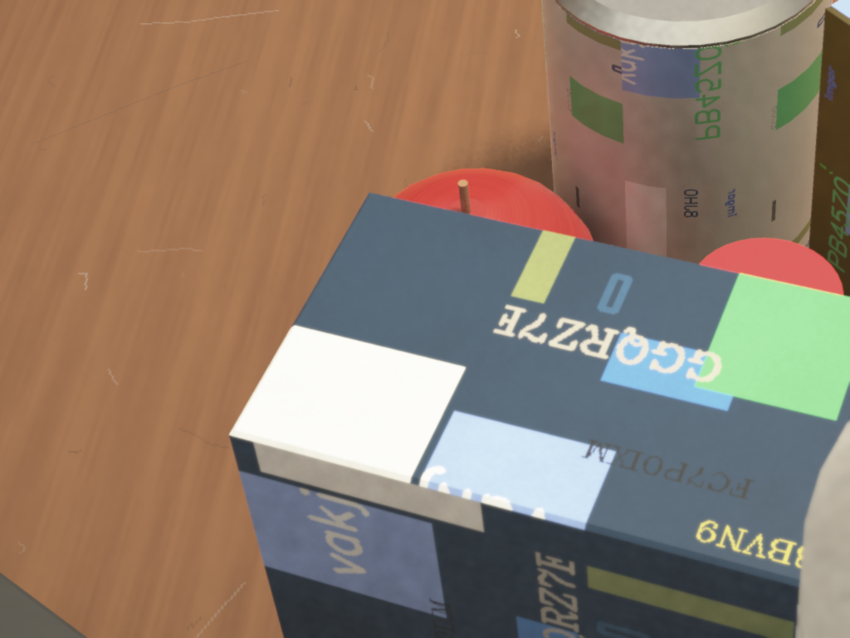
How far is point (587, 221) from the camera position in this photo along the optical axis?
0.54 metres

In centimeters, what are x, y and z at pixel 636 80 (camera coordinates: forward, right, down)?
(48.7, 5.2, -5.8)

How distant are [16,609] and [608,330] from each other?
6.49 inches

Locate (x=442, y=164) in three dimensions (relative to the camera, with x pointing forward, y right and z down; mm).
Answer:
(609, 5, -48)

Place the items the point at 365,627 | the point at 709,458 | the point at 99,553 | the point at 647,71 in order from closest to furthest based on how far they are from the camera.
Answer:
the point at 709,458
the point at 365,627
the point at 647,71
the point at 99,553

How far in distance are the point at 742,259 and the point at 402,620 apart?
10.2 centimetres

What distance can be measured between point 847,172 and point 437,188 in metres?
0.13

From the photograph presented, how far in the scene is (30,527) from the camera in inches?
20.87

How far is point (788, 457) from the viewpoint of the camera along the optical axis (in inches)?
12.38

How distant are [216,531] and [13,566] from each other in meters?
0.05

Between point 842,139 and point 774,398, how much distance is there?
0.10 m

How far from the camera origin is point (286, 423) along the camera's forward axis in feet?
1.08

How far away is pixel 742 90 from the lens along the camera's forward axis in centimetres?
48.7

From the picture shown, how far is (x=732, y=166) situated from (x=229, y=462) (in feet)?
0.51

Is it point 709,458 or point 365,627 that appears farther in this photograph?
point 365,627

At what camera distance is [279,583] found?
36.0 centimetres

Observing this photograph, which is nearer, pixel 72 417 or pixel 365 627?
pixel 365 627

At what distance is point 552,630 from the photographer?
336mm

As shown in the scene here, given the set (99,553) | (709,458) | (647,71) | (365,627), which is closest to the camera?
(709,458)

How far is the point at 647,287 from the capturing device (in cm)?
34.1

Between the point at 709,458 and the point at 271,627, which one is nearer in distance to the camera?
the point at 709,458

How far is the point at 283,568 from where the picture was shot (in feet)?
1.17

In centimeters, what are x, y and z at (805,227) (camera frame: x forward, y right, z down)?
(54.4, 10.4, -2.5)
